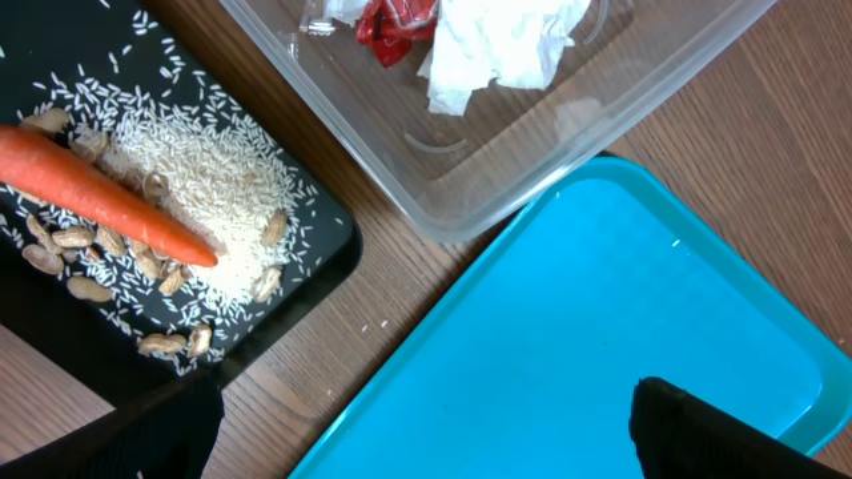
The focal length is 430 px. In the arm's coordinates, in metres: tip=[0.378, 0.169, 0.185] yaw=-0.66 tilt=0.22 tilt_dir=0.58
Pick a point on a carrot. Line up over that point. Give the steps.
Carrot: pixel (43, 170)
Going straight down, the gripper lands at: (405, 221)
Gap right in the image ≈ -0.192 m
Gap up in the image ≈ 0.035 m
Image right, in the arm's axes = (cos(yaw), sin(yaw)) = (cos(-0.66), sin(-0.66)) = (0.790, -0.613)
Image up, in the arm's axes = (-sin(yaw), cos(yaw)) = (0.613, 0.790)
Move = gap right * image right + gap up * image up = -0.192 * (0.790, -0.613) + 0.035 * (0.613, 0.790) = (-0.130, 0.145) m
Target = tip + move = (0.378, 0.169) + (-0.130, 0.145) = (0.248, 0.314) m
Length of the move = sqrt((-0.130)^2 + 0.145^2) = 0.195 m
Lined up before moving (within 0.02 m)? 0.195 >= 0.02, so no
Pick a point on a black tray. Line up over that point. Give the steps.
Black tray: pixel (60, 33)
Going straight down, the gripper lands at: (405, 221)
Gap right in the image ≈ -0.190 m
Gap up in the image ≈ 0.107 m
Image right, in the arm's axes = (cos(yaw), sin(yaw)) = (cos(-0.66), sin(-0.66)) = (0.790, -0.613)
Image up, in the arm's axes = (-sin(yaw), cos(yaw)) = (0.613, 0.790)
Move = gap right * image right + gap up * image up = -0.190 * (0.790, -0.613) + 0.107 * (0.613, 0.790) = (-0.085, 0.201) m
Target = tip + move = (0.378, 0.169) + (-0.085, 0.201) = (0.293, 0.370) m
Length of the move = sqrt((-0.085)^2 + 0.201^2) = 0.218 m
Lined up before moving (within 0.02 m)? 0.218 >= 0.02, so no
